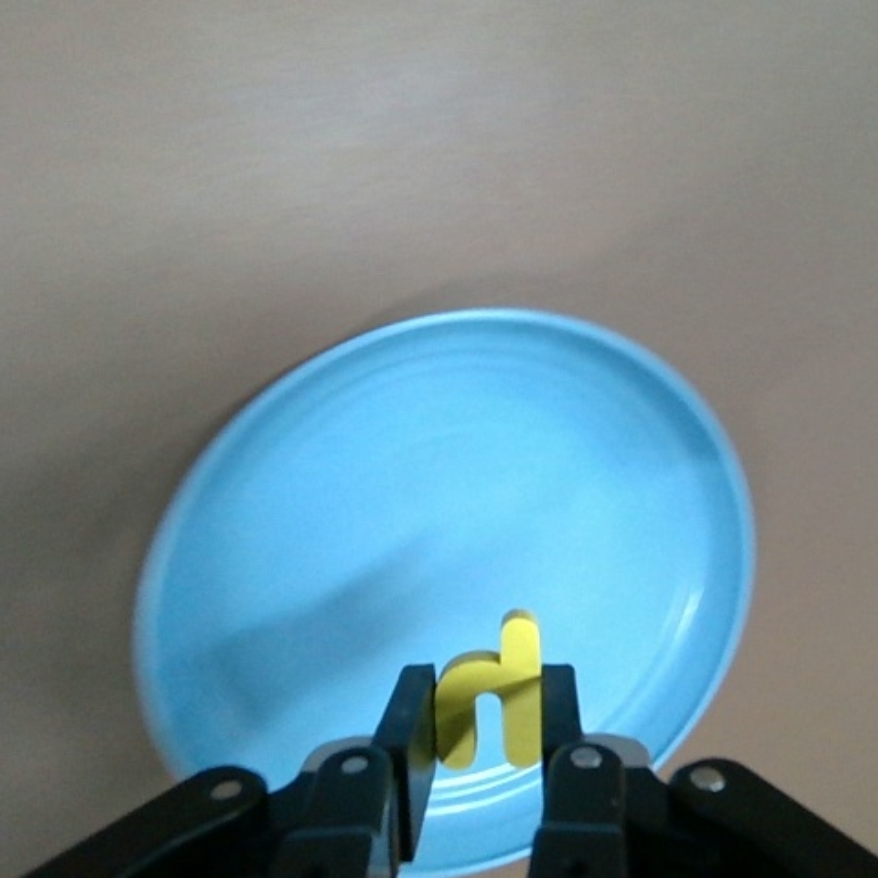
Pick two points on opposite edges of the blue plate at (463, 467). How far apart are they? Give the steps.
Physical span ≈ 18.9 cm
Edge pixels: (145, 565), (751, 522)
Span in the image = sqrt((751 - 145)^2 + (565 - 522)^2) = 608 px
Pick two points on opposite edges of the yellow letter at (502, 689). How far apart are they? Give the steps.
Physical span ≈ 2.2 cm
Edge pixels: (436, 689), (540, 689)
Span in the image = 540 - 436 = 104 px
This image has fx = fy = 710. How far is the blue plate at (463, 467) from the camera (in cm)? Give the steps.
Distance = focal length * physical span / span in the image = 710 * 18.9 / 608 = 22.1 cm
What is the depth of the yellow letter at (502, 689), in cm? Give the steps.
Distance = focal length * physical span / span in the image = 710 * 2.2 / 104 = 15.0 cm
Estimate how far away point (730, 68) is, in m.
0.231
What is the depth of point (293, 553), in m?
0.219
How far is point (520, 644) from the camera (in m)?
0.145
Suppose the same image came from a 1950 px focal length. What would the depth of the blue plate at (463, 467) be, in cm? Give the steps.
Distance = focal length * physical span / span in the image = 1950 * 18.9 / 608 = 60.6 cm
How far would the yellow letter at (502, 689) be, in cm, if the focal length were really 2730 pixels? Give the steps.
Distance = focal length * physical span / span in the image = 2730 * 2.2 / 104 = 57.8 cm
